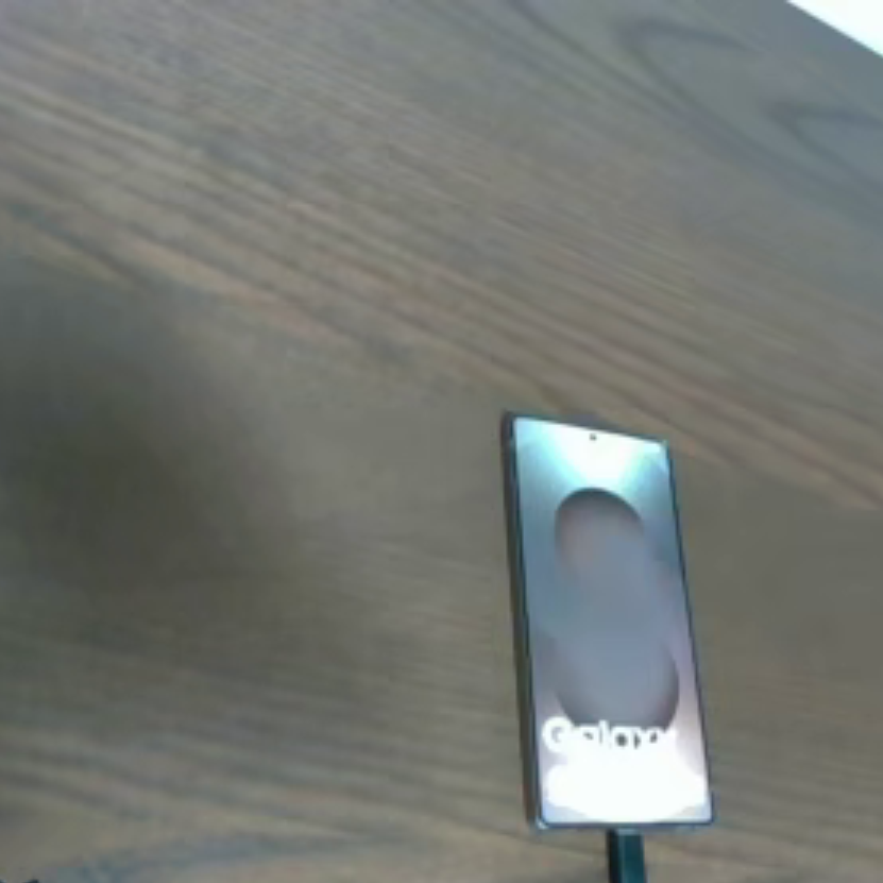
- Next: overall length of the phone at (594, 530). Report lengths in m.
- Maybe 0.159 m.
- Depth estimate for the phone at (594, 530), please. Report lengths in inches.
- Somewhere near 16.2 in.
